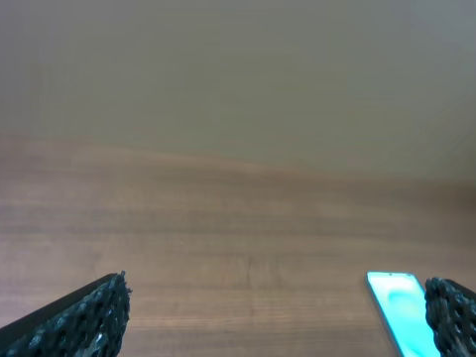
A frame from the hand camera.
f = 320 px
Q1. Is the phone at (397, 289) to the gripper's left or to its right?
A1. Right.

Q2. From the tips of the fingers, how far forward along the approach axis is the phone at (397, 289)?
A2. Around 22.1 centimeters.

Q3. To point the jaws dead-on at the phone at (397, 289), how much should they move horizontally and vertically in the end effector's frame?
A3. 13.7 centimeters right / 21.8 centimeters down.

